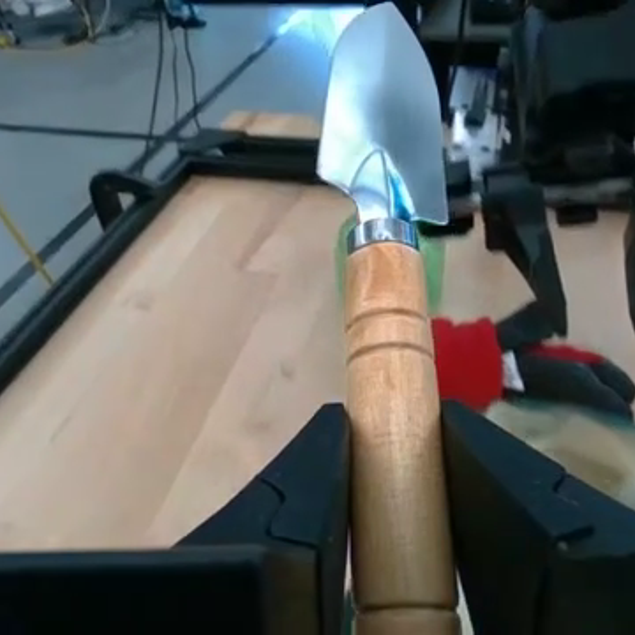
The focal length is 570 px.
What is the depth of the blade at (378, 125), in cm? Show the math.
True span ~ 2.8 cm
Opposite edges: (324, 129), (440, 121)
Apparent span = sqrt((440 - 324)**2 + (129 - 121)**2) = 116 px
Distance from the camera = focal length * true span / apparent span = 570 * 2.8 / 116 = 13.8 cm
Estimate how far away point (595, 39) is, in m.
0.252
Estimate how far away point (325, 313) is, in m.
0.470
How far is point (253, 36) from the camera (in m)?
3.688
